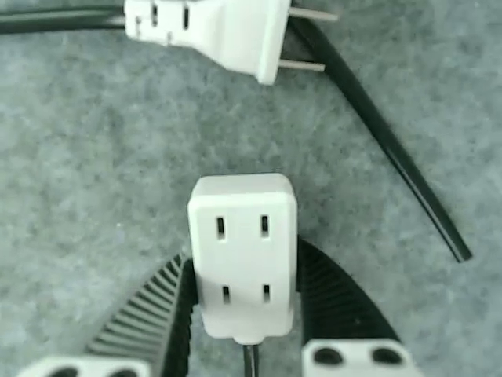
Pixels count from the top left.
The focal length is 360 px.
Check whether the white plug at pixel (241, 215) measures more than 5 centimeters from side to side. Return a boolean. False
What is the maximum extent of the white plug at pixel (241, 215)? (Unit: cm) 5.4
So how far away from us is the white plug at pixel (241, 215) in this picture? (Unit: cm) 9.3
